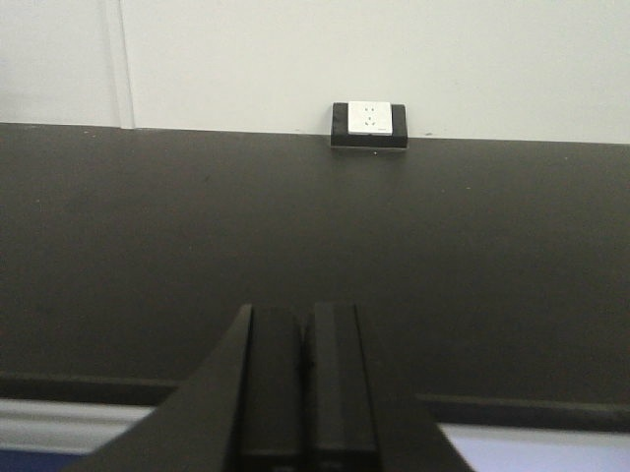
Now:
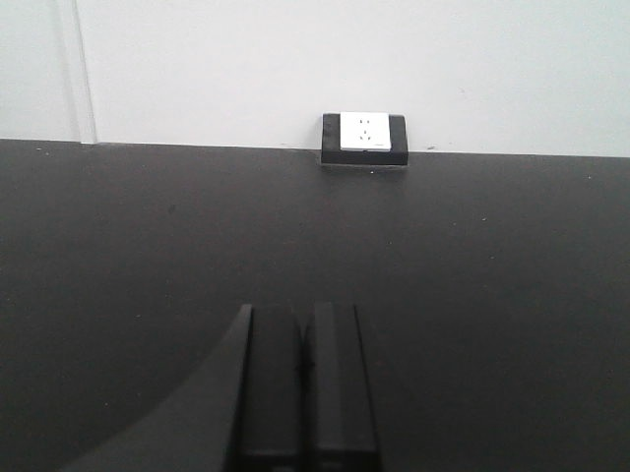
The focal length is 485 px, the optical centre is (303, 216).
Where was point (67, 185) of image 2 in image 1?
[116, 160]
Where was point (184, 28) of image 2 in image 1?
[213, 27]
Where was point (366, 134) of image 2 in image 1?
[371, 120]
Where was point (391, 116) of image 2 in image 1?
[393, 105]
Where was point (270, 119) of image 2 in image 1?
[286, 108]
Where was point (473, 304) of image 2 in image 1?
[450, 246]
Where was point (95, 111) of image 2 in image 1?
[135, 100]
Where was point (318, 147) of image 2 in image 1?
[328, 132]
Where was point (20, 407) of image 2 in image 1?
[114, 301]
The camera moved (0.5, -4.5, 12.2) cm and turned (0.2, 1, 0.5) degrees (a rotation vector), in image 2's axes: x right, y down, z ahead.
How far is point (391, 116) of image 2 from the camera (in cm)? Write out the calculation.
Same point in image 1: (393, 105)
Lens distortion: small
Corrected for the turn = (393, 105) rotated by (-0.2, -1, -0.5) degrees = (383, 106)
Parallax in y = 106 - 116 = -10 px
Pixels from centre = 106 - 216 = -110 px
Depth = (focal length * move down - pixels from centre * move ahead) / parallax = (485 * (-4.5) - (-110) * 12.2) / (-10) = (-2182.5 - (-1342)) / (-10) = -840.5 / (-10) = 84.0 cm
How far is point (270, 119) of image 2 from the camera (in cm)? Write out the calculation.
Same point in image 1: (286, 108)
Lens distortion: small
Corrected for the turn = (286, 108) rotated by (-0.2, -1, -0.5) degrees = (277, 110)
Parallax in y = 110 - 119 = -9 px, too small to triangulate
Depth by eye: about 87.7 cm
